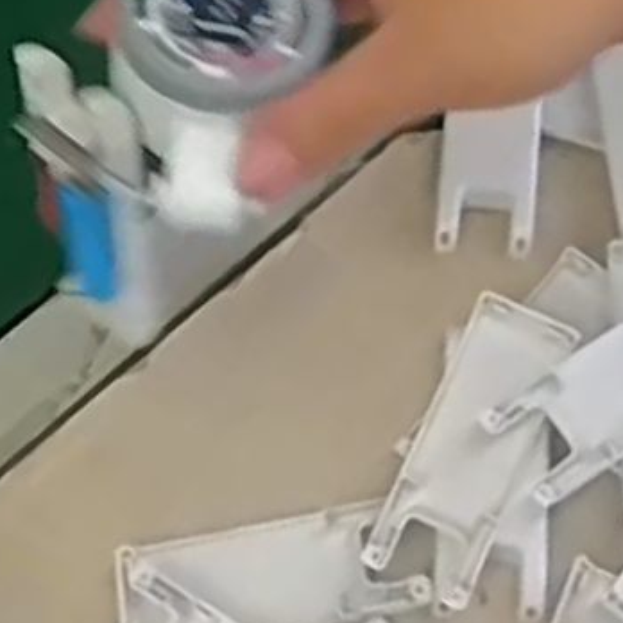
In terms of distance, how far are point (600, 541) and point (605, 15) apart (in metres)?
0.20

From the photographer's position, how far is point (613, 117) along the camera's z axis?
0.47 meters

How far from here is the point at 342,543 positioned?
17.36 inches

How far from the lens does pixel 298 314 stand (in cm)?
47.9

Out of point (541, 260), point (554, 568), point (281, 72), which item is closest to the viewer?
point (281, 72)

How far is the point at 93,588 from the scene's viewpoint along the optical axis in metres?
0.44

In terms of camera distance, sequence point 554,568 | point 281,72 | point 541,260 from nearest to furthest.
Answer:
point 281,72
point 554,568
point 541,260

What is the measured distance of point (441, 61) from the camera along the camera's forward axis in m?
0.33

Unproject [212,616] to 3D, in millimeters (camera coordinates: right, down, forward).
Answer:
(-33, 102, 422)

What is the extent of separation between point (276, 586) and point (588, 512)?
113 mm

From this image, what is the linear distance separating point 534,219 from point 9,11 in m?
0.43

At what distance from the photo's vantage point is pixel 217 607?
1.418 feet

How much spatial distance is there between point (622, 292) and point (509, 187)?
6.1cm

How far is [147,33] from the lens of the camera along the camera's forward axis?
32.2 centimetres

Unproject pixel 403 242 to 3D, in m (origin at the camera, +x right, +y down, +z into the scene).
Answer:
(0.037, -0.027, 0.479)

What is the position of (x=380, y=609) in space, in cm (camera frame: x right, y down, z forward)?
(2.4, 10.2, 42.6)

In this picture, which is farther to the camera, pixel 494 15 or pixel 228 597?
pixel 228 597

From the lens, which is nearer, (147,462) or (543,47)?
(543,47)

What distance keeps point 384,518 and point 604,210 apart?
0.15m

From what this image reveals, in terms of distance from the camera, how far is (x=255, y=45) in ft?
1.08

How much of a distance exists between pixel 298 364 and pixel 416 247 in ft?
0.21

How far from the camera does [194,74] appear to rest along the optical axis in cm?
31.7
